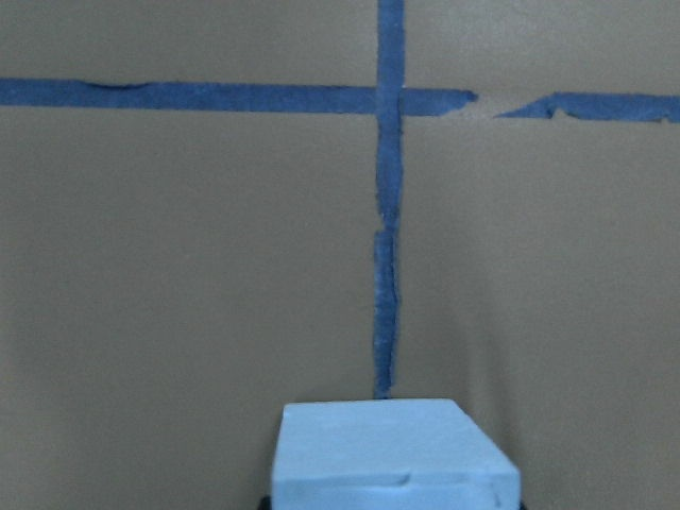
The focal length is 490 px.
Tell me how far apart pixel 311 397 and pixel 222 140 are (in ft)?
0.322

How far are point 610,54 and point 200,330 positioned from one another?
181 millimetres

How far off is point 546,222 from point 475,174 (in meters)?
0.031

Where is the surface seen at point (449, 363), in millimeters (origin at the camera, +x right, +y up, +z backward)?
(39, -40, -178)

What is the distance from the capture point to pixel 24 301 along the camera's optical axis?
175 millimetres

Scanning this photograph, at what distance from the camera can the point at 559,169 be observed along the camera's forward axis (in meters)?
0.180

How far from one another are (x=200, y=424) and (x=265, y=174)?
0.303 ft

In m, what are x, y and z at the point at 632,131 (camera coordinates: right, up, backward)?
(0.108, 0.045, -0.181)

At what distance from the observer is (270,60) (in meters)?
0.179

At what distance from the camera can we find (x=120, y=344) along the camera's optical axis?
175 mm

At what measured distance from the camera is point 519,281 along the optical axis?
179mm

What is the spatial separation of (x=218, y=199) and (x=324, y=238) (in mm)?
41

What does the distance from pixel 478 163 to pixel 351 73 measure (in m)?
0.057

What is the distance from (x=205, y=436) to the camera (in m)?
0.176

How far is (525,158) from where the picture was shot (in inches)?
7.09

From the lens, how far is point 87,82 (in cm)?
17.7

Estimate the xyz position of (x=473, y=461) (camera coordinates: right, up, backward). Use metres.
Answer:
(0.033, -0.052, -0.122)

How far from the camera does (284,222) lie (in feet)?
0.583
